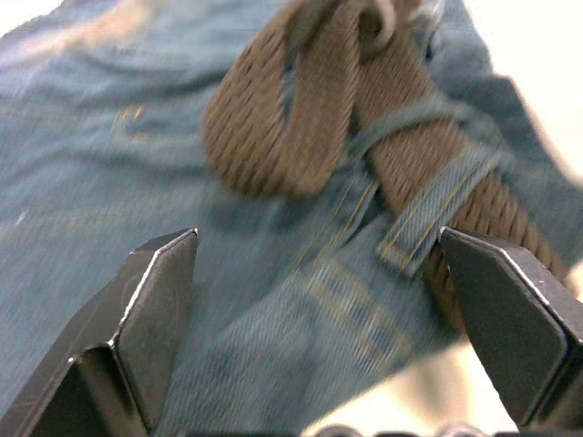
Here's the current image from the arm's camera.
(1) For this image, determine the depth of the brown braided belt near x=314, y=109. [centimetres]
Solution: 12.5
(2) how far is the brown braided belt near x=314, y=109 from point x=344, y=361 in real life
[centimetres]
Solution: 8.2
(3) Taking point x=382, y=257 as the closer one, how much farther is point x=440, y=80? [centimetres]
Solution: 3.8
